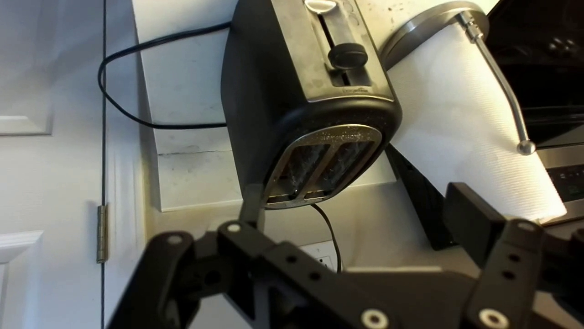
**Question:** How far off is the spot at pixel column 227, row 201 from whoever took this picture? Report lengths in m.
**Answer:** about 0.614 metres

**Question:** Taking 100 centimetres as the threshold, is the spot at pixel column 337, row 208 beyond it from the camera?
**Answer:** no

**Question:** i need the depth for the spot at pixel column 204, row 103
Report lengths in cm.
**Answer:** about 52.0 centimetres

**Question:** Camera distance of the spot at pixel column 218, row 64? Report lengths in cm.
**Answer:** about 45.7 centimetres

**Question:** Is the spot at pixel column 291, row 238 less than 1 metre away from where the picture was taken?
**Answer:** yes

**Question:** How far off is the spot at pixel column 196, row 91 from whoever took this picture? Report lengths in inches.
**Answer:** about 19.4 inches

